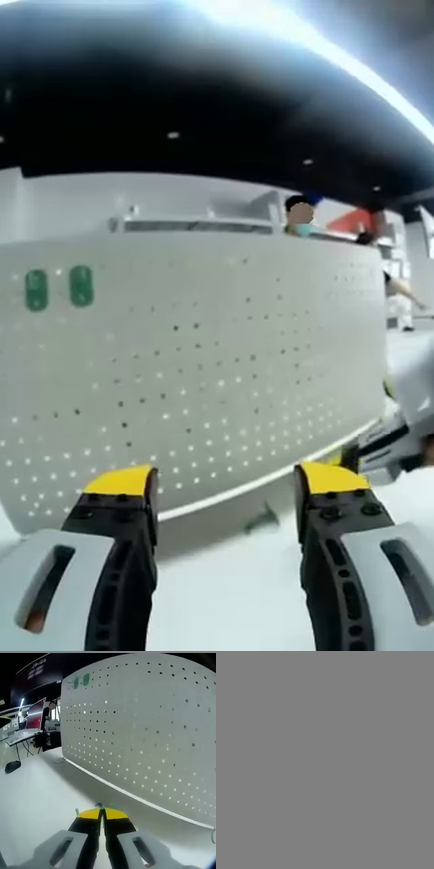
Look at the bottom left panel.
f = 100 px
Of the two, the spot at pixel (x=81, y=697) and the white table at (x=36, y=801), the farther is the spot at pixel (x=81, y=697).
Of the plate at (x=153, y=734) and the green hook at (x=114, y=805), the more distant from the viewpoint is the green hook.
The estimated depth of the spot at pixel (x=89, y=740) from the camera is 28 cm.
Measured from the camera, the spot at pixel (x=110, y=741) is 23 cm away.
